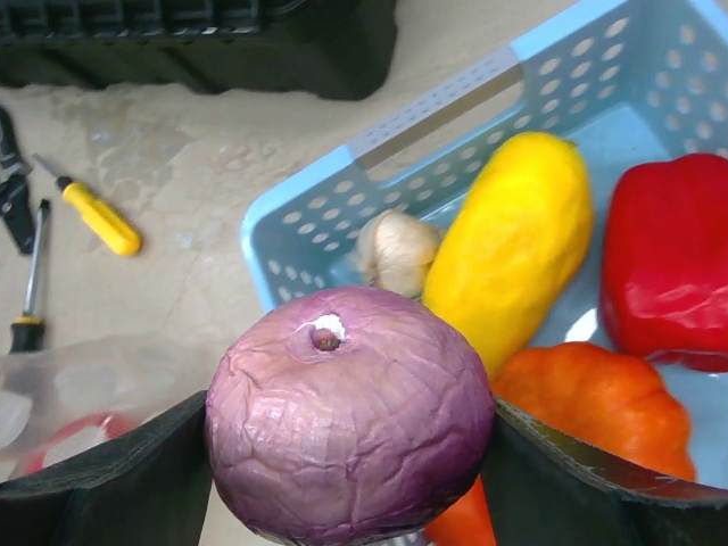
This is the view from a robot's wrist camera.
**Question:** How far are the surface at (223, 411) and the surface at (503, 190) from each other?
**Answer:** Approximately 16.1 cm.

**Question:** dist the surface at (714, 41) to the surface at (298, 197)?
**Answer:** 17.3 cm

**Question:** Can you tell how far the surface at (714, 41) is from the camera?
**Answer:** I'd estimate 18.4 cm.

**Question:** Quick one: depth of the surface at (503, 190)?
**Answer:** Approximately 22.1 cm.

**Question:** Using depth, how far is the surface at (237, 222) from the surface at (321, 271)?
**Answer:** My estimate is 8.7 cm.

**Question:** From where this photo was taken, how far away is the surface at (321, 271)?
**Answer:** 28.3 cm.

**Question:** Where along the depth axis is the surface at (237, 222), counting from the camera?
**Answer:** It's about 33.5 cm away.

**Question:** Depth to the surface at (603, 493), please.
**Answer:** Somewhere near 7.0 cm.

